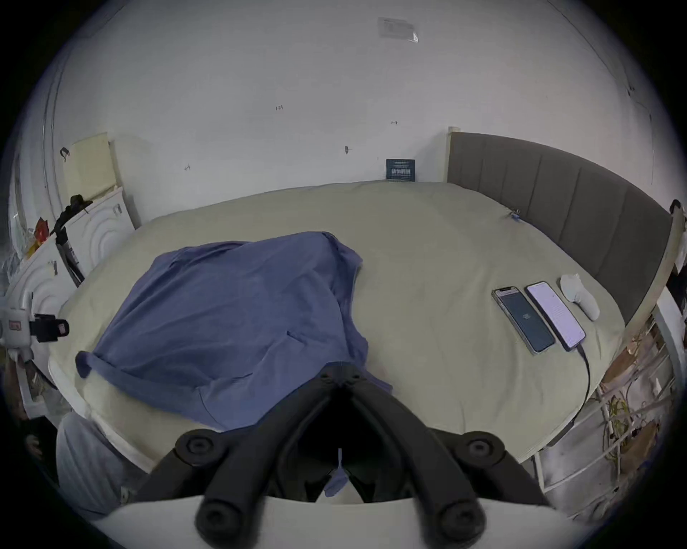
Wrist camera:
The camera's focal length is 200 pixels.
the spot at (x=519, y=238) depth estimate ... 42 centimetres
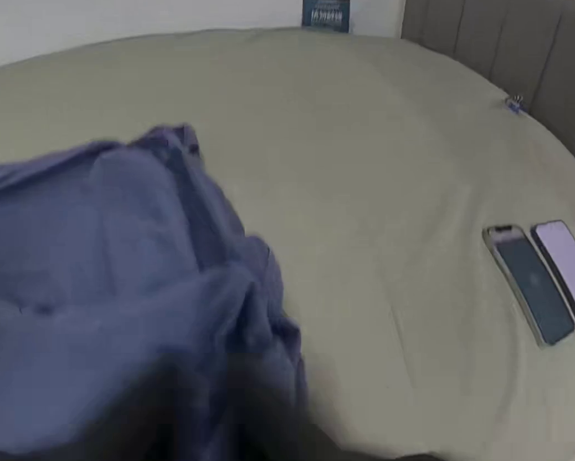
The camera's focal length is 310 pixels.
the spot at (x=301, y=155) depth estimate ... 36 centimetres
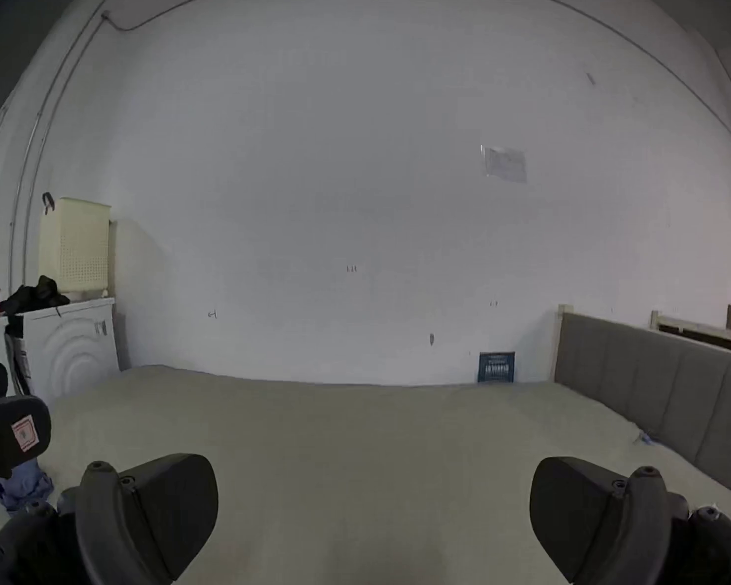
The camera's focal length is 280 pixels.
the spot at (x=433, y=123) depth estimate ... 111 centimetres
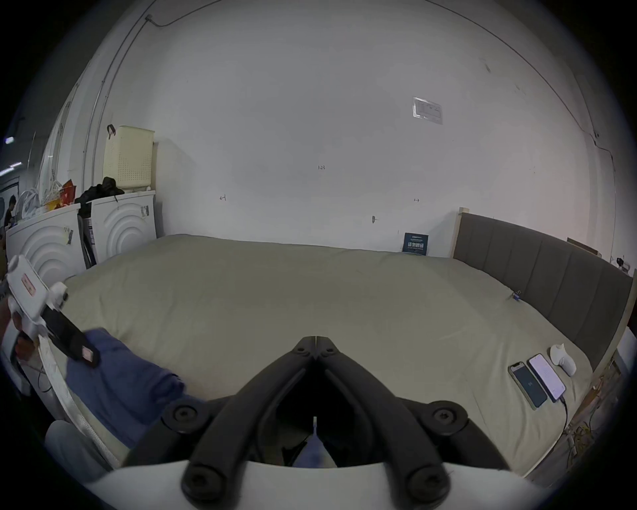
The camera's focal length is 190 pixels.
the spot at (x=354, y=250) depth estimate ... 108 centimetres
